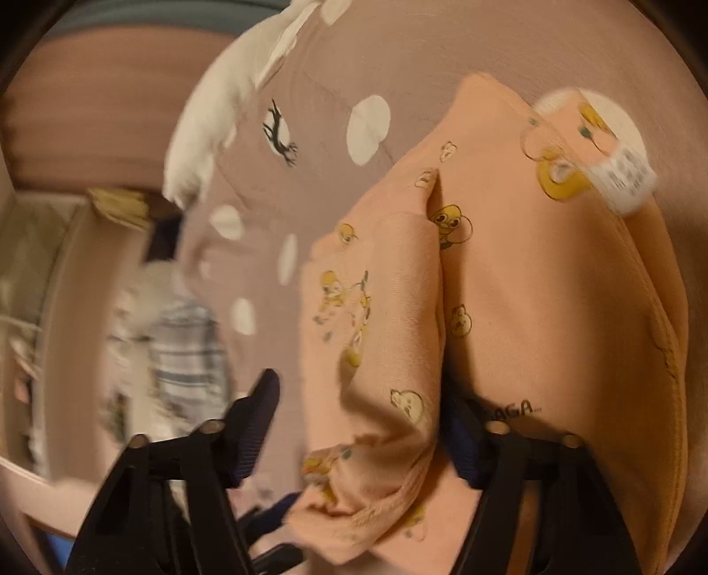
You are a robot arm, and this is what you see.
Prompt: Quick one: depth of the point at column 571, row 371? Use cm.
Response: 6.5 centimeters.

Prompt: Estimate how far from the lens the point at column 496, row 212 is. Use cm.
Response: 9.2 centimeters.

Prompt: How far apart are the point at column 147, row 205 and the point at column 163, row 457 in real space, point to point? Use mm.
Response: 1625 millimeters.

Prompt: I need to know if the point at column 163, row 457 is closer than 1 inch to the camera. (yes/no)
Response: No.

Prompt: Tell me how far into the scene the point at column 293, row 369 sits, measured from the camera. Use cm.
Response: 29.4 centimeters.

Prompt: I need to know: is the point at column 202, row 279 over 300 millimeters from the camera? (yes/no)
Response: Yes.

